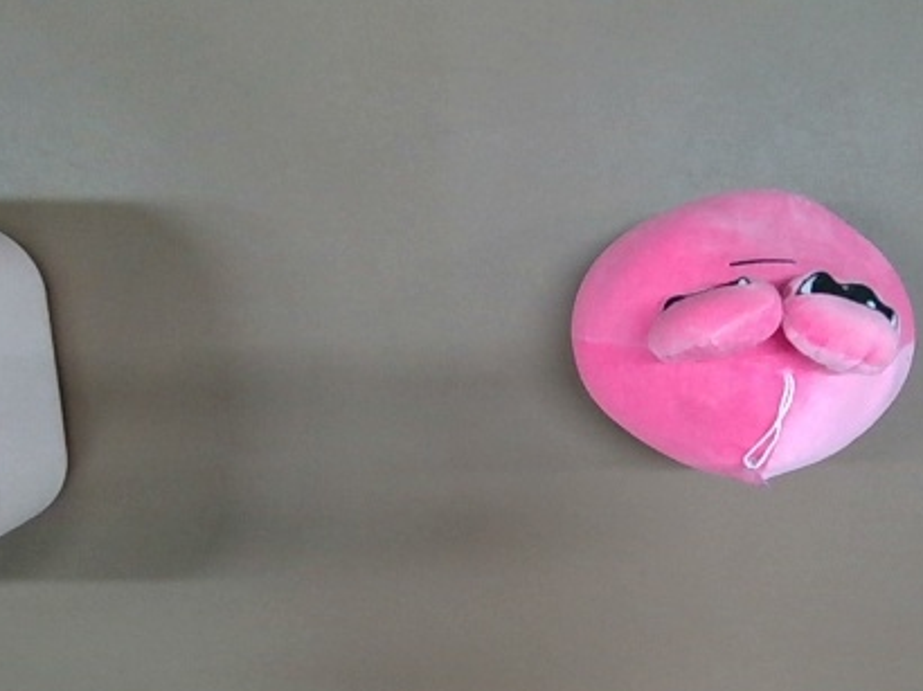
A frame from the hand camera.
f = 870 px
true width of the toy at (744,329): 16.0 centimeters
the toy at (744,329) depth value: 38.0 centimeters
